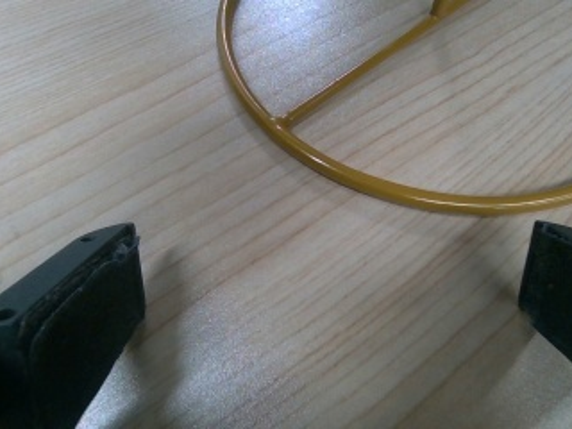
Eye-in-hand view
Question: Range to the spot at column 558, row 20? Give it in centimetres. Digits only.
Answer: 18.2

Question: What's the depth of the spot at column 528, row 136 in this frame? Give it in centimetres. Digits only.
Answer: 15.3

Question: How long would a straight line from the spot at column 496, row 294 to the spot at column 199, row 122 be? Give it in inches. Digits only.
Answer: 5.0

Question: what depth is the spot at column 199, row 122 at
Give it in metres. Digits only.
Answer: 0.159

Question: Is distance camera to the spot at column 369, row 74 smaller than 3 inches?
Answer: nope

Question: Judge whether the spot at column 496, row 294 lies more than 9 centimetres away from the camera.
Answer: yep

